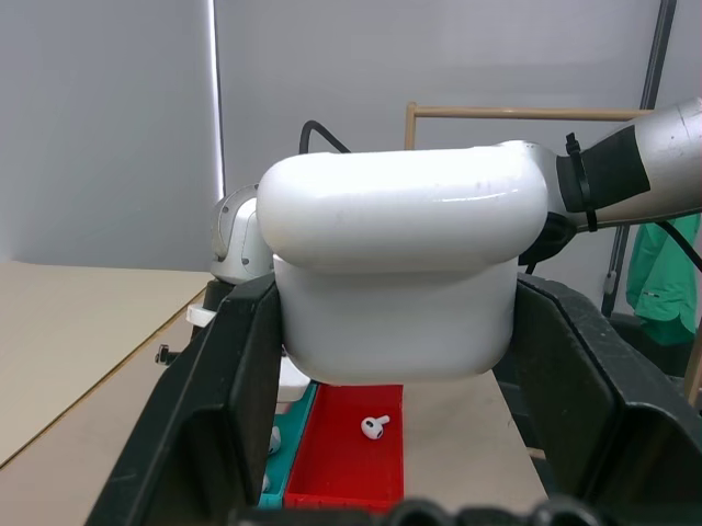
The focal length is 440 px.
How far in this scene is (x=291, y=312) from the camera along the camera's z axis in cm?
9.1

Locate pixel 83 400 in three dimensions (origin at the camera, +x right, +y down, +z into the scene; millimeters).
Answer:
(-226, 116, 361)

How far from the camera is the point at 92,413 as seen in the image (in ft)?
1.132

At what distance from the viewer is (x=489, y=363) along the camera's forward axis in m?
0.092

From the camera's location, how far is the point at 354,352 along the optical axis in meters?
0.092

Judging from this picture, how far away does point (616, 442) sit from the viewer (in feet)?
0.198

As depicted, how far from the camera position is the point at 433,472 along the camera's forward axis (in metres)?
0.284

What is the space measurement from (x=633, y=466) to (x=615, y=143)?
281 millimetres

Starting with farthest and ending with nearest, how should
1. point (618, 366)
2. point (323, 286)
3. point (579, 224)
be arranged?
1. point (579, 224)
2. point (323, 286)
3. point (618, 366)

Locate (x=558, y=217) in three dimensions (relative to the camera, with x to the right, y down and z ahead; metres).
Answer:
(0.142, -0.032, 0.294)

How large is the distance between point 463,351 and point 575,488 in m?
0.031

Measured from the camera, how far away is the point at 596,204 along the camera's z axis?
28.8 centimetres

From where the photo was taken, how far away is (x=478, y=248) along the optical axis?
0.247ft

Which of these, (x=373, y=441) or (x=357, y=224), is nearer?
(x=357, y=224)

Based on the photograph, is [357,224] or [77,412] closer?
[357,224]

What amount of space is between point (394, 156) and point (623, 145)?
266 millimetres

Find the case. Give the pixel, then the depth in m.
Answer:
(400, 264), 0.079 m

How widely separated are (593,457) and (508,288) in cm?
3.4
